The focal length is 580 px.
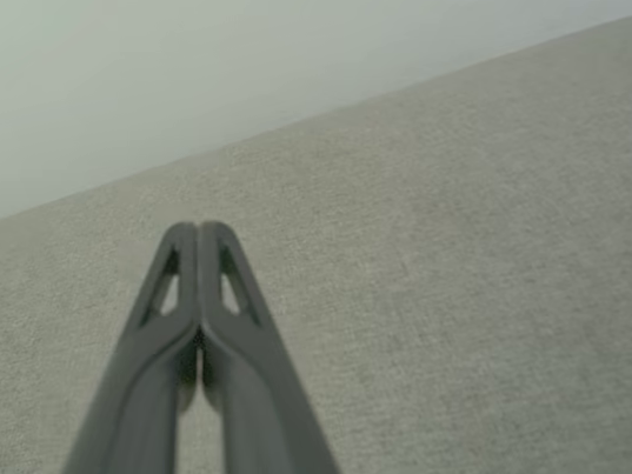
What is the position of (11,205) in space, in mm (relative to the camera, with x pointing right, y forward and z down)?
(-389, 683, -40)

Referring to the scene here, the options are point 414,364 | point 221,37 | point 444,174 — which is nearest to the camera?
point 414,364

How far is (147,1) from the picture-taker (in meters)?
0.57

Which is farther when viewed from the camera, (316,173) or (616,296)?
(316,173)

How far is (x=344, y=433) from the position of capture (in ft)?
0.75

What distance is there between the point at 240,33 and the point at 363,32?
12.7 cm

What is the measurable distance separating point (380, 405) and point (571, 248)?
0.11 meters

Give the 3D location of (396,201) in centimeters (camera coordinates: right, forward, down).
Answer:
(4.3, 33.8, -2.0)

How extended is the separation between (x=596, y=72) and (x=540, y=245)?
18.2cm

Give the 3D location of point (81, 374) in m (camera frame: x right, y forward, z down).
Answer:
(-0.119, 0.284, 0.072)

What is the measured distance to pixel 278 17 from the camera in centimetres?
59.6

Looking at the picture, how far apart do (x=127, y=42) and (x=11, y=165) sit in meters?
0.22

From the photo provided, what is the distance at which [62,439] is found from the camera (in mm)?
253

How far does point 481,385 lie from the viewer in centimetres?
23.5

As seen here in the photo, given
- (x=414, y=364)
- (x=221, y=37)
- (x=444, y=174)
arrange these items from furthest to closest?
1. (x=221, y=37)
2. (x=444, y=174)
3. (x=414, y=364)

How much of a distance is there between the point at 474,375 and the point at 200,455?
0.11 metres

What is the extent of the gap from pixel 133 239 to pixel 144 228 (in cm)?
1.3

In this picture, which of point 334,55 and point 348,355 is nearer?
point 348,355

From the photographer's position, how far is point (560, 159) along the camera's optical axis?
1.097 ft

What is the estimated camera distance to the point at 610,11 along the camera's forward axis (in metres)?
0.64

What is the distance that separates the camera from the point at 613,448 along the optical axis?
209 millimetres

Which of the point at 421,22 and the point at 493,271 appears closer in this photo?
the point at 493,271

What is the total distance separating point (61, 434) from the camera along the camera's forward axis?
0.838 ft
